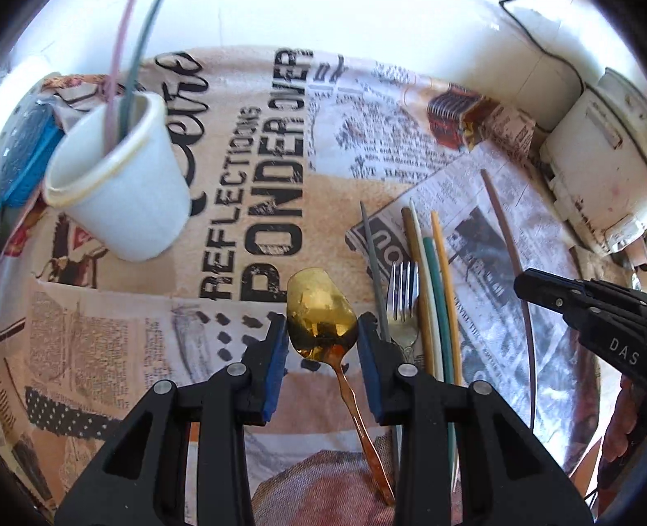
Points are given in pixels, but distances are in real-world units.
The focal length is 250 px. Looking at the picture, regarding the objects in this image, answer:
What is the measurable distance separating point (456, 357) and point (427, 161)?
194mm

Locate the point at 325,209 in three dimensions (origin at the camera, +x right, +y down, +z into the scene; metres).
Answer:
(0.002, -0.041, 0.191)

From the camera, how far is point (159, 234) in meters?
0.14

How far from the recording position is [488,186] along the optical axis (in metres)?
0.24

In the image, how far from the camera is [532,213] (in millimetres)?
240

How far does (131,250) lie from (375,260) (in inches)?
6.89

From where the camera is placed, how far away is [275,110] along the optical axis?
0.764 feet

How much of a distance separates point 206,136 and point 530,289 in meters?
0.30

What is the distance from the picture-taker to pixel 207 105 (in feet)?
0.74

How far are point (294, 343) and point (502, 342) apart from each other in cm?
17.7

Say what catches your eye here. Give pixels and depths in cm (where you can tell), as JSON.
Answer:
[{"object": "printed cloth", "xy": [257, 167], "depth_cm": 19.8}, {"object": "white cup", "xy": [122, 188], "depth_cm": 9.3}, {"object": "blue box", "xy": [24, 159]}, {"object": "gold spoon", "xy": [321, 307], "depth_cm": 12.0}, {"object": "steel fork", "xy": [403, 299], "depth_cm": 16.9}, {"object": "white appliance", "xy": [598, 159]}]

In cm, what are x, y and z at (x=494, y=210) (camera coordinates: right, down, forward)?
(18.7, -5.7, 22.5)

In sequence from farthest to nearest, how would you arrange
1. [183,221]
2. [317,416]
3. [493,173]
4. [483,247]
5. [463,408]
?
[493,173], [483,247], [183,221], [317,416], [463,408]

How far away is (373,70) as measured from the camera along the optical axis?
0.736ft

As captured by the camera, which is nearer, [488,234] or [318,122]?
[488,234]

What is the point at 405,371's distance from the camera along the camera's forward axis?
0.07m

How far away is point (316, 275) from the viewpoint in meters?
0.14

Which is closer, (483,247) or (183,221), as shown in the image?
(183,221)
